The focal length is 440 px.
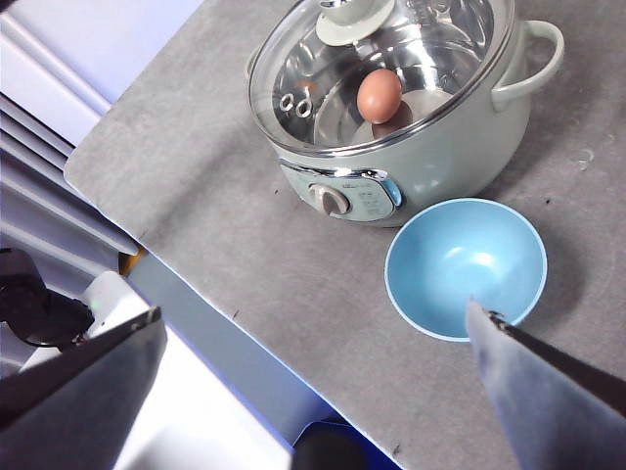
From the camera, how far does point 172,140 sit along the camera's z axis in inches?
27.42

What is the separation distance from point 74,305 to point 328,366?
353 mm

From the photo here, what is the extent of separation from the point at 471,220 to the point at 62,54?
1.414m

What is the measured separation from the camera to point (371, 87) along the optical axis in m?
0.428

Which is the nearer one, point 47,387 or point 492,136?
point 47,387

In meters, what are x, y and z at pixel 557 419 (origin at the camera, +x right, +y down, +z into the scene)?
(0.050, 0.040, 0.095)

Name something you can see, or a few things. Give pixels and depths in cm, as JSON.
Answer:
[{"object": "plate", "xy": [467, 267], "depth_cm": 38.9}]

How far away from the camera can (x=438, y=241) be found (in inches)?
15.50

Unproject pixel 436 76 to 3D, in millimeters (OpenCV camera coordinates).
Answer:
(121, -164, 463)

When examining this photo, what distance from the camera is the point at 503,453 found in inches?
12.62

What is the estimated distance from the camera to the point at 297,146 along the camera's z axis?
0.369 m

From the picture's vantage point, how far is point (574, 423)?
0.089 m

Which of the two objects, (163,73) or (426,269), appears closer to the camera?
(426,269)

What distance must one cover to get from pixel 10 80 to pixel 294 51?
1272 mm

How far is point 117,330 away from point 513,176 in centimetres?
39.5

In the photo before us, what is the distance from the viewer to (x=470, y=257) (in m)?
0.389

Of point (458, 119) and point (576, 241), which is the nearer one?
point (458, 119)

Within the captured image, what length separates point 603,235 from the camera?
361mm
